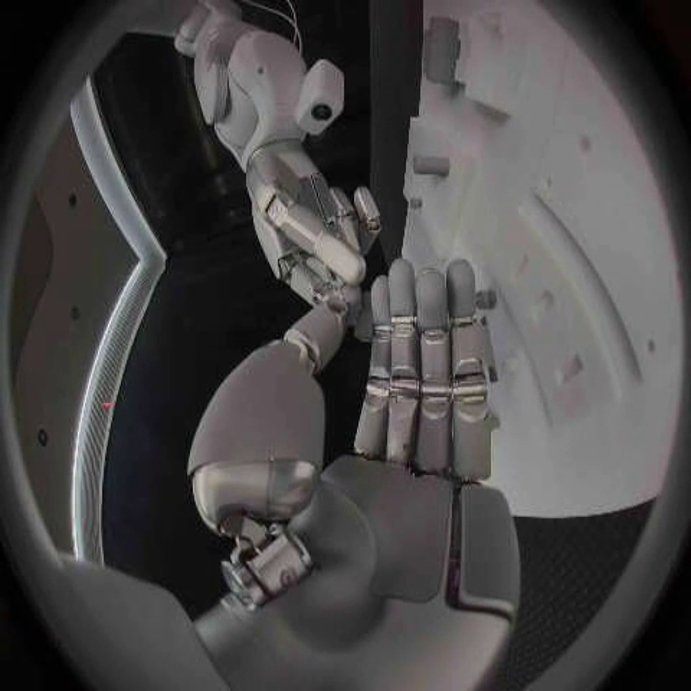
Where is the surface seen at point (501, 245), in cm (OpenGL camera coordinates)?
(11.7, 6.2, -11.4)

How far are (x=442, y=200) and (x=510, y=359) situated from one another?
0.149m

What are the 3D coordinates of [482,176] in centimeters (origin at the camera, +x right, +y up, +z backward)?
(11.4, 11.6, -11.8)

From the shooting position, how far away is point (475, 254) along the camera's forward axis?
0.153m

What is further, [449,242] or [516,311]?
[449,242]

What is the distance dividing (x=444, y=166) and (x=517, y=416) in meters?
0.195

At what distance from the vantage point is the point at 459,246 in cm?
17.7

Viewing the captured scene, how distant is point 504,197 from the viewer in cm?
10.1

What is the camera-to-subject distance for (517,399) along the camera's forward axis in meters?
0.119

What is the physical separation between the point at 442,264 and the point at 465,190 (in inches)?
3.50

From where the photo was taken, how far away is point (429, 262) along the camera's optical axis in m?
0.266

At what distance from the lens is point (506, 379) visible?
133 mm

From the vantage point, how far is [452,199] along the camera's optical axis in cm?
16.0

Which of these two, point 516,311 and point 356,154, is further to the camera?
point 356,154

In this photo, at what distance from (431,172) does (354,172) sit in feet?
3.782

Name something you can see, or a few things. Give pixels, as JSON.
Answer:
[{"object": "meeting point", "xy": [334, 295]}]

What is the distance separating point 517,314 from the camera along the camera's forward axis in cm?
10.8

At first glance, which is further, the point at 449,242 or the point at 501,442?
the point at 449,242
